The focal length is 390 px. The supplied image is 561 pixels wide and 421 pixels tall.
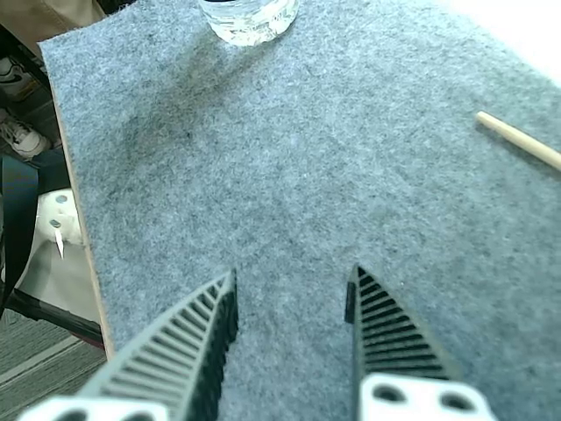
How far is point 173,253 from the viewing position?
0.196m

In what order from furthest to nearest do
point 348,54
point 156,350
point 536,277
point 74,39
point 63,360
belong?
point 63,360, point 74,39, point 348,54, point 536,277, point 156,350

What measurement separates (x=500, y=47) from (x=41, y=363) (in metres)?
1.115

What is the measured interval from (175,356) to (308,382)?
0.082 meters

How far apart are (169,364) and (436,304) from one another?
0.109 meters

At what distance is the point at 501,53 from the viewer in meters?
0.194

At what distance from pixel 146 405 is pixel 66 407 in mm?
15

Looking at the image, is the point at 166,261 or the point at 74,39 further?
the point at 74,39

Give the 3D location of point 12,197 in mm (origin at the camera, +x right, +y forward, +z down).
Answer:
(-233, 349, -12)

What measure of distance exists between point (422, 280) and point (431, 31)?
5.30 inches

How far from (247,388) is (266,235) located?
0.066 meters

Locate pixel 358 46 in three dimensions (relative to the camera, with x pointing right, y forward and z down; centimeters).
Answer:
(4.4, 21.9, -9.0)

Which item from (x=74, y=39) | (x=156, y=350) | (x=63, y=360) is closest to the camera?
(x=156, y=350)

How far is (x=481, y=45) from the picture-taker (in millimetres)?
198

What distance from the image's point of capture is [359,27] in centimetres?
22.4

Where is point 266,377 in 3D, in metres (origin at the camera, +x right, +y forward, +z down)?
(-0.004, 0.161, 0.067)

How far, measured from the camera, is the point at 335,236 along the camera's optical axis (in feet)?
0.583

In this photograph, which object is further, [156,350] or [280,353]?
[280,353]

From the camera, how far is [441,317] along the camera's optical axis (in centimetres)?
15.2

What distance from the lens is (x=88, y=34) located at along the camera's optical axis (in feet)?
0.951

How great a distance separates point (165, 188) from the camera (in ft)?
0.703

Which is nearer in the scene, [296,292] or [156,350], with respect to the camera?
[156,350]

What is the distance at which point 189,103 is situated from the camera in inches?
9.26
